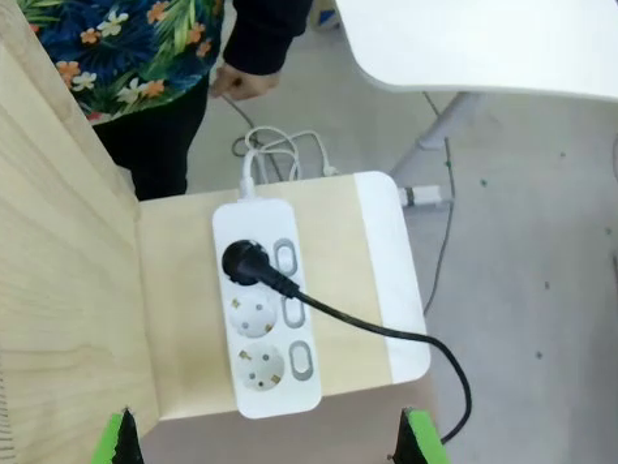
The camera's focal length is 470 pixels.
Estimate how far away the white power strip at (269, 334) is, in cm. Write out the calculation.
Actual size ≈ 17.8 cm
Edge pixels: (250, 198), (281, 415)
Size in the image = √((281 − 250)² + (415 − 198)²) = 219 px
Depth = focal length × actual size ÷ size in the image = 470 × 17.8 ÷ 219 = 38.2 cm
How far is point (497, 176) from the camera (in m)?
1.464
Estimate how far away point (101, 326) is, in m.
0.262
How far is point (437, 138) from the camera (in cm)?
93.5
